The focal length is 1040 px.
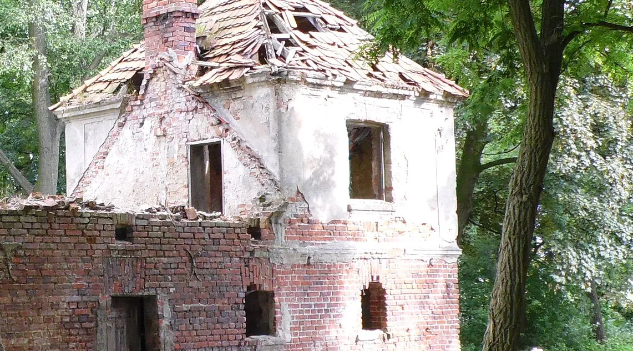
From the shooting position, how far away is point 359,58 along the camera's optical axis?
13429mm

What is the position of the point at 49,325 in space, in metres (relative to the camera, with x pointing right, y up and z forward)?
(-3.37, -1.88, 13.33)

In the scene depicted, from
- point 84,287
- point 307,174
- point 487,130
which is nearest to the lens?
point 84,287

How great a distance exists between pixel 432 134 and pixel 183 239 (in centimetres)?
572

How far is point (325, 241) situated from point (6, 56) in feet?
51.5

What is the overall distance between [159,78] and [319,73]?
9.69ft

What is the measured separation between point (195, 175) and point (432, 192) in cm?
421

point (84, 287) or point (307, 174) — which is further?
point (307, 174)

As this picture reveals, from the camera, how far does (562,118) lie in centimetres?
2189

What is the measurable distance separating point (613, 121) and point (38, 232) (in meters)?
13.7

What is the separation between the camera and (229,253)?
1540 centimetres

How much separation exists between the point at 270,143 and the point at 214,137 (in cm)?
107

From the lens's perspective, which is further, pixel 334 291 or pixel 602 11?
pixel 334 291

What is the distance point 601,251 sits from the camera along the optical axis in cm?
2348

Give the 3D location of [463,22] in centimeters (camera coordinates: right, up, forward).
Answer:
(183, 190, 1282)

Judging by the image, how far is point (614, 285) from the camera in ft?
81.1

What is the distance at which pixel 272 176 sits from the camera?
53.2 ft

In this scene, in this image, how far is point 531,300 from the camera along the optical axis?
29364 millimetres

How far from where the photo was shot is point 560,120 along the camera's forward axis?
2189 centimetres

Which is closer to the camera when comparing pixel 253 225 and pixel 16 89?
pixel 253 225

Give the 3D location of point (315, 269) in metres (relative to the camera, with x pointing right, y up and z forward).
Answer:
(-0.01, -1.47, 16.34)

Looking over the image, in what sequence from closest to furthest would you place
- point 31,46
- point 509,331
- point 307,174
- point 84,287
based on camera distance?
point 509,331
point 84,287
point 307,174
point 31,46

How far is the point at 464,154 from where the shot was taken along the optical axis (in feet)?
82.1
